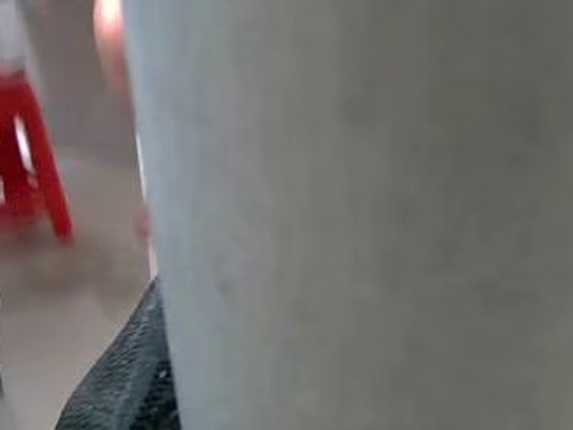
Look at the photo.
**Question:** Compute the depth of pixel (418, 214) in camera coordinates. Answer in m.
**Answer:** 0.047 m

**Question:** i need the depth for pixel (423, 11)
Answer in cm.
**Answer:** 4.1 cm

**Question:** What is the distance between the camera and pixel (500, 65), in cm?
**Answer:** 4.2 cm

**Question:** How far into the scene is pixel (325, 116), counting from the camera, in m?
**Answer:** 0.046 m

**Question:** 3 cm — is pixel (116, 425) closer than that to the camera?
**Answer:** nope

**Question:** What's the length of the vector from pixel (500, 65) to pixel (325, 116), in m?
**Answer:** 0.011 m

